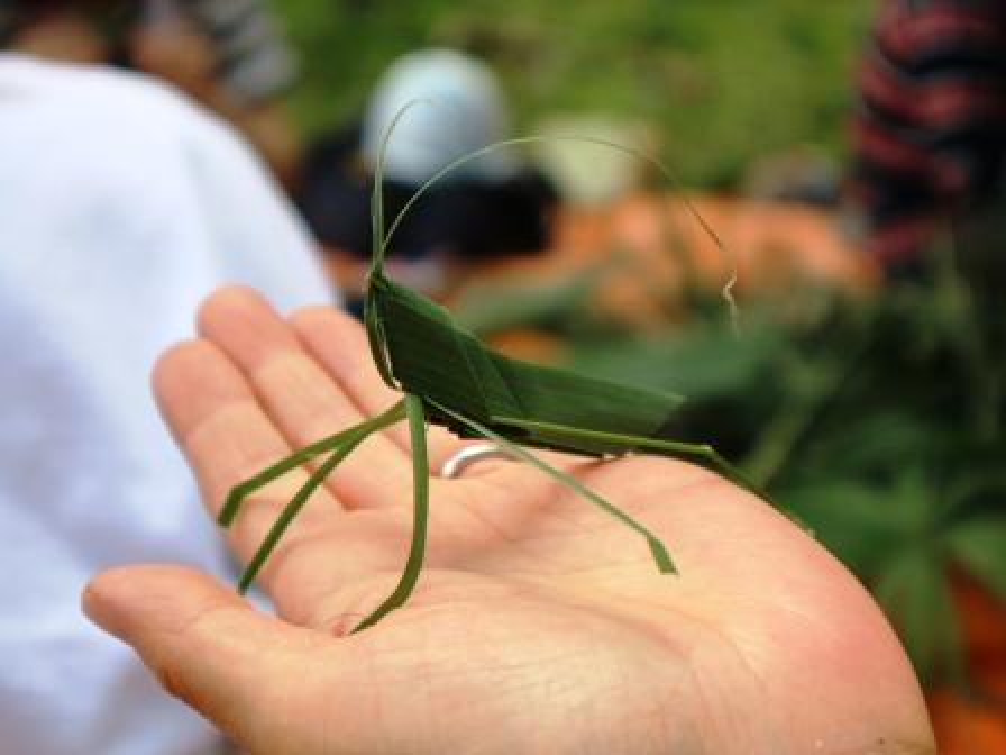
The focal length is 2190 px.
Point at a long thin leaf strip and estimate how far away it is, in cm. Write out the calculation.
Position in the image: (641, 446)
Endpoints: (497, 419), (762, 493)
Size in pixels = sqrt((762 - 497)^2 + (493 - 419)^2) = 275 px
Physical size: about 5.9 cm
Distance from the camera = focal length * physical size / size in pixels = 2190 * 5.9 / 275 = 47.0 cm
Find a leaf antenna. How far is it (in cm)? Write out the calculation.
Position in the image: (555, 138)
Endpoints: (380, 169), (735, 255)
Size in pixels = sqrt((735 - 380)^2 + (255 - 169)^2) = 365 px
Physical size: about 7.4 cm
Distance from the camera = focal length * physical size / size in pixels = 2190 * 7.4 / 365 = 44.4 cm
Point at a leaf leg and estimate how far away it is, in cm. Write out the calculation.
Position in the image: (573, 486)
Endpoints: (434, 403), (677, 571)
Size in pixels = sqrt((677 - 434)^2 + (571 - 403)^2) = 295 px
Physical size: about 5.8 cm
Distance from the camera = focal length * physical size / size in pixels = 2190 * 5.8 / 295 = 43.1 cm
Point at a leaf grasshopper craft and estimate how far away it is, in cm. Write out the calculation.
Position in the image: (474, 405)
Endpoints: (236, 486), (739, 472)
Size in pixels = sqrt((739 - 236)^2 + (486 - 472)^2) = 503 px
Physical size: about 10.6 cm
Distance from the camera = focal length * physical size / size in pixels = 2190 * 10.6 / 503 = 46.2 cm
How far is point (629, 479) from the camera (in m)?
0.477
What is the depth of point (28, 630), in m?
0.524
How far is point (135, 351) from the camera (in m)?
0.567
